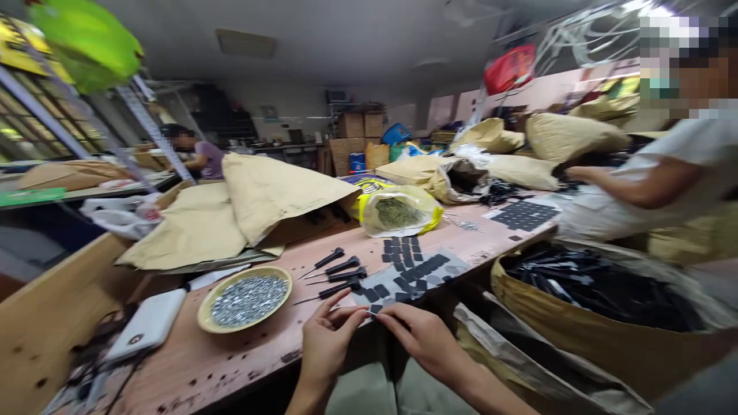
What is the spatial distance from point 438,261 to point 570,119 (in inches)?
56.78

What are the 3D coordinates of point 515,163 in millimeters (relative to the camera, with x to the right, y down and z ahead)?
(954, -347, 1115)

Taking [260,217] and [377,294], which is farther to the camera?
[260,217]

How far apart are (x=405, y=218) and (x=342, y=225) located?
10.21 inches

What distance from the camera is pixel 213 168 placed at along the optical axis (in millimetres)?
1716

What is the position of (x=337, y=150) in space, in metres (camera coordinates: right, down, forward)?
(-0.343, -1.107, 2.724)

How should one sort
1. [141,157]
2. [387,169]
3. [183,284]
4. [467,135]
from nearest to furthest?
[183,284] → [387,169] → [467,135] → [141,157]

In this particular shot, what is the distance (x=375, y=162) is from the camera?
259.4 centimetres

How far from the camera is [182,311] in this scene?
39.8cm

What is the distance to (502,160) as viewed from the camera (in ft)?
3.695

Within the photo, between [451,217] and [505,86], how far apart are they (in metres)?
1.468

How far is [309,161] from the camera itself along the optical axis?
157.69 inches

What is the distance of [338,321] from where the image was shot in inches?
11.12

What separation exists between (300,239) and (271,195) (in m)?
0.301

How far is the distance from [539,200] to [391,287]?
0.946m

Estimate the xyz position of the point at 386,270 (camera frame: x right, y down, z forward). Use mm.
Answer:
(70, 233, 493)

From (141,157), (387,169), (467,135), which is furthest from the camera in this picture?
(141,157)

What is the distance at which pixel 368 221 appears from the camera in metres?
0.667

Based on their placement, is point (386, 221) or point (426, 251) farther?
point (386, 221)

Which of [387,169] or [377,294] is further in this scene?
[387,169]

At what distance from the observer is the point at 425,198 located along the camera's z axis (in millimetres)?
705

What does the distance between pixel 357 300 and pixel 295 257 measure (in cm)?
25.7

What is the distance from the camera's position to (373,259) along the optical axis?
538 mm
